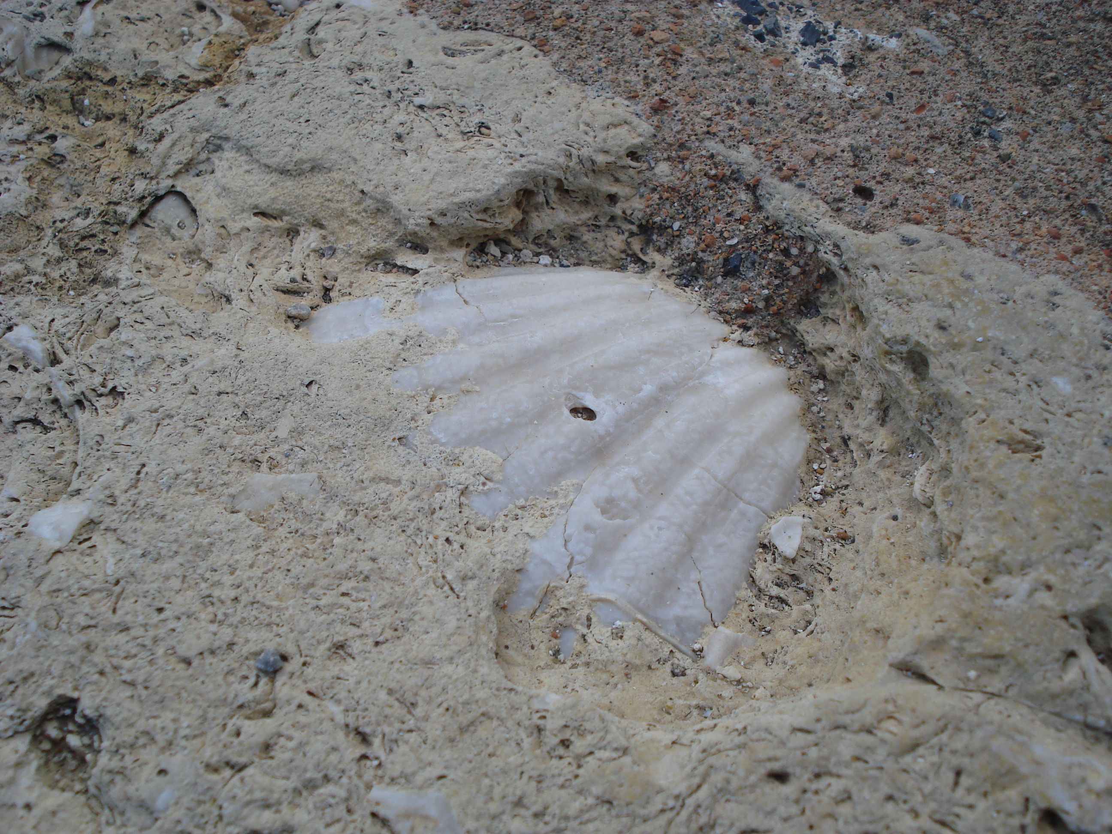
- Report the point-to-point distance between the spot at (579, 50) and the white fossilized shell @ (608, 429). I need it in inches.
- ~4.0 inches
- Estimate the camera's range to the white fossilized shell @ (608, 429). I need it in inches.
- ~6.3 inches
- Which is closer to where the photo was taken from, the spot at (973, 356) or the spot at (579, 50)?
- the spot at (973, 356)
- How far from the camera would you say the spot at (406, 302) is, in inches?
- ~6.9 inches
